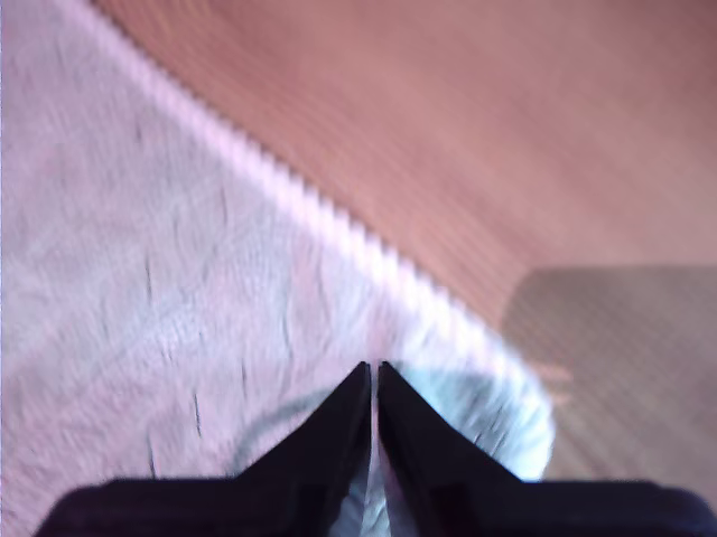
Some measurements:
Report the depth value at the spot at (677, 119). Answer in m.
0.144
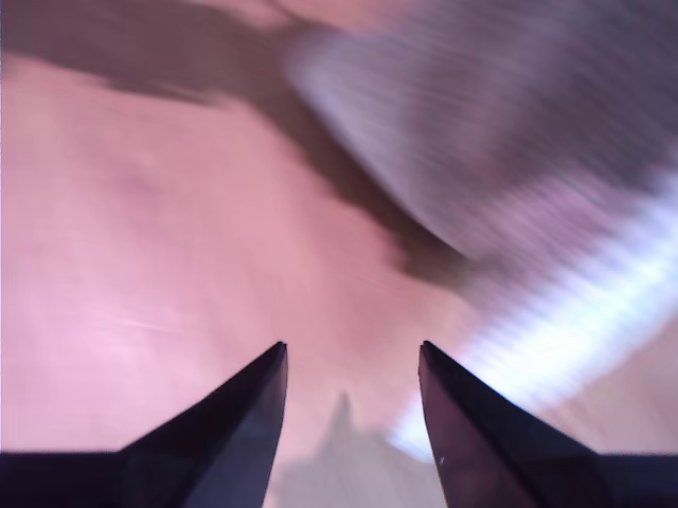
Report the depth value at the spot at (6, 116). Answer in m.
0.253
